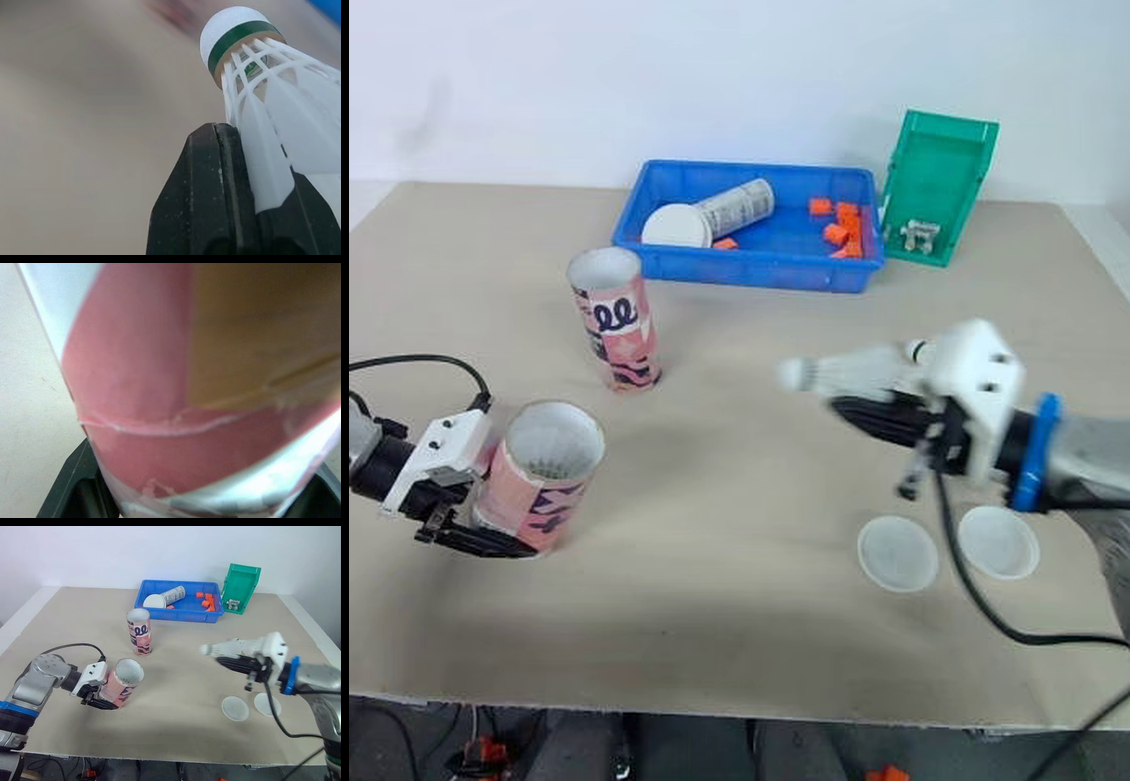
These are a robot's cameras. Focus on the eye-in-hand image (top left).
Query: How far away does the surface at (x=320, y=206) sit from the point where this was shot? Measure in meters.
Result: 0.062
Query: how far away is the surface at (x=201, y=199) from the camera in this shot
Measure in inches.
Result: 2.4
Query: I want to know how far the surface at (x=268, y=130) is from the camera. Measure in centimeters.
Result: 7.6
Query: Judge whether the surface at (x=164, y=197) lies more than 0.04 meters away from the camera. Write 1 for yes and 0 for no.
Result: 1
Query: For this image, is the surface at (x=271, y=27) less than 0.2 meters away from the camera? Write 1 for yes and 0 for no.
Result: 1
